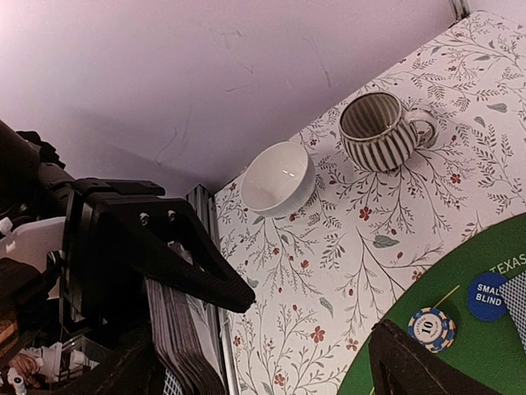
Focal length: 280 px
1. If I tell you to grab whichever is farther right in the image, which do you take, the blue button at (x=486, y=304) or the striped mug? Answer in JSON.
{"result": "the blue button"}
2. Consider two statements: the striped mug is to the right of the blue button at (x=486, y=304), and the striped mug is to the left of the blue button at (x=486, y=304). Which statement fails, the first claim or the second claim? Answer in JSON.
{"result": "the first claim"}
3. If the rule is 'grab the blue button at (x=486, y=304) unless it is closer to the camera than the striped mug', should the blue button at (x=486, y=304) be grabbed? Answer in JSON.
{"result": "no"}
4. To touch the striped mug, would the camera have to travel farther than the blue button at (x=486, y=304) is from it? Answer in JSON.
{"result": "yes"}
